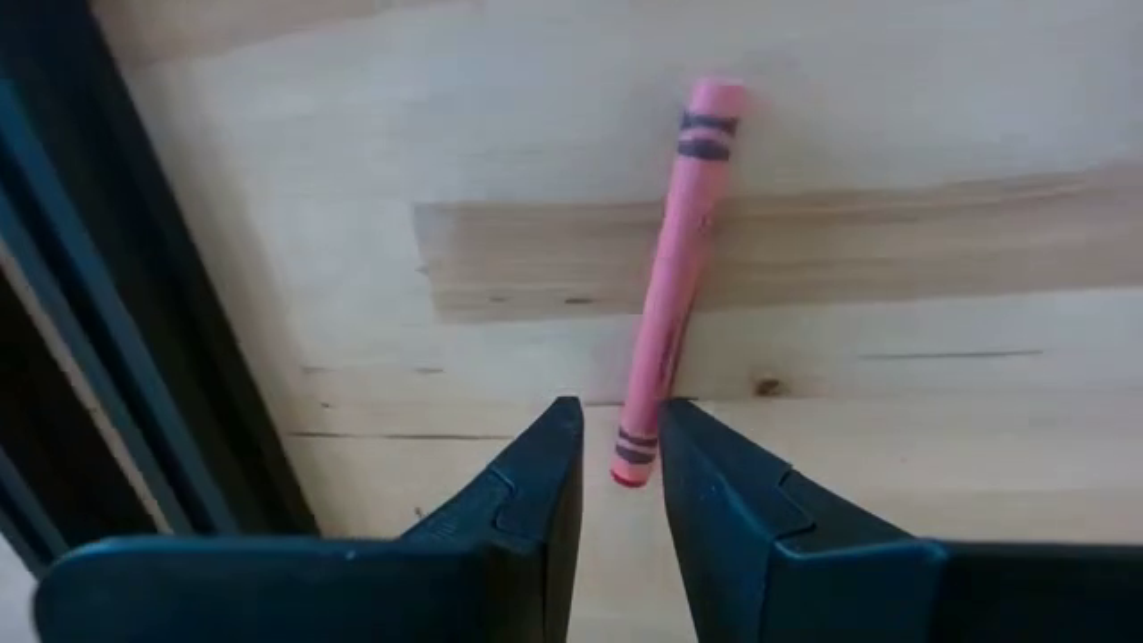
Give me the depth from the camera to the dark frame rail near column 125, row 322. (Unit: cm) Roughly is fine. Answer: The camera sees the dark frame rail near column 125, row 322 at a depth of 11 cm.
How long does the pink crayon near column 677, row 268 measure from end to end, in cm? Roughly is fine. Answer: A ruler laid along the pink crayon near column 677, row 268 would read about 8 cm.
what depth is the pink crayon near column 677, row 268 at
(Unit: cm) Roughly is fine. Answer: The pink crayon near column 677, row 268 sits 10 cm from the camera.
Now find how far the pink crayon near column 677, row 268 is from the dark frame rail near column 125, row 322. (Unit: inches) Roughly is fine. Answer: distance from the dark frame rail near column 125, row 322 to the pink crayon near column 677, row 268 is roughly 4 in
